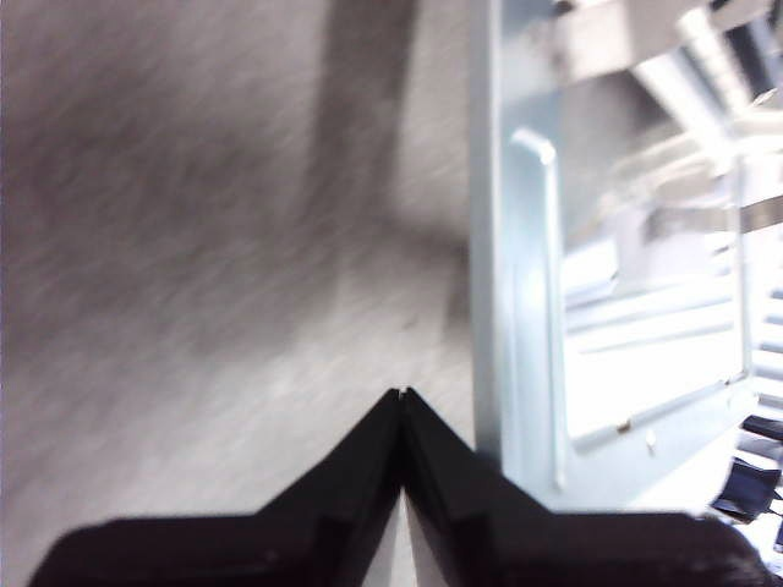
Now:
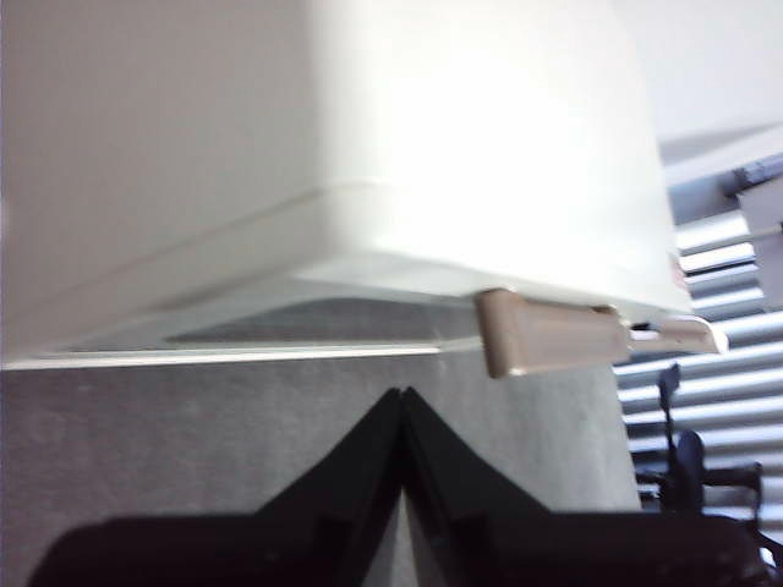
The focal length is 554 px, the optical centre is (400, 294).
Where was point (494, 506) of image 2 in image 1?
on the gripper
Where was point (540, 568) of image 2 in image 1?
on the gripper
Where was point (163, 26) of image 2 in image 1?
out of view
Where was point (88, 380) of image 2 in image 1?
out of view
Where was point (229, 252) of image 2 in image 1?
out of view
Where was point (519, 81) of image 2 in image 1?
out of view
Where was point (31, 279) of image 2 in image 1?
out of view
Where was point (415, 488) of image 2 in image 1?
on the gripper
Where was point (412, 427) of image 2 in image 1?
on the gripper
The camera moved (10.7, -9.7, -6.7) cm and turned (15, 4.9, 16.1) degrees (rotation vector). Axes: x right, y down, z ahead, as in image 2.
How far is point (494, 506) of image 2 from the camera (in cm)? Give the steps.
In image 1: it moves with the camera, so can't triangulate
Depth ≈ 7.9 cm
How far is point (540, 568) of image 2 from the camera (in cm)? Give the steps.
In image 1: it moves with the camera, so can't triangulate
Depth ≈ 5.2 cm
